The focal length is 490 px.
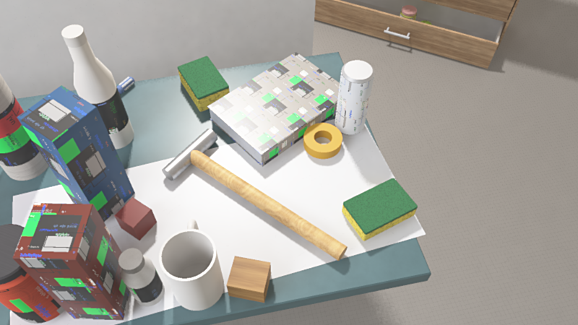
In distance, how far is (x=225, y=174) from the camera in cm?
78.9

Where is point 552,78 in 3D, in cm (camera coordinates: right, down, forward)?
(114.4, -36.6, 214.4)

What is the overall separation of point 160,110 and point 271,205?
311mm

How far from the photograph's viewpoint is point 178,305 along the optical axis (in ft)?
2.239

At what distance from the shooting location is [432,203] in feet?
5.749

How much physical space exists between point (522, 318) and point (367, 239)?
1031 millimetres

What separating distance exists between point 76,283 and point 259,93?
464 mm

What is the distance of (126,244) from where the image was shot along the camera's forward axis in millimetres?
740

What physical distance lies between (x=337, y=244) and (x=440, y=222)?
1.094 m

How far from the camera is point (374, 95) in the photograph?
2.074 metres

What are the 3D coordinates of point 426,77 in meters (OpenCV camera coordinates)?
(0.601, -0.371, 2.143)

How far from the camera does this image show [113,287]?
629mm

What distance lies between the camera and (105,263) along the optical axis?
59.8 centimetres

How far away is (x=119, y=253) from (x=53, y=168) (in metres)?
0.168

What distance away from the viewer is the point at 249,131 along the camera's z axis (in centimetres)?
83.5

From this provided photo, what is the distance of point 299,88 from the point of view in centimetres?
89.8

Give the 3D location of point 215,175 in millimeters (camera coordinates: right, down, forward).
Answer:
(-121, 21, 795)
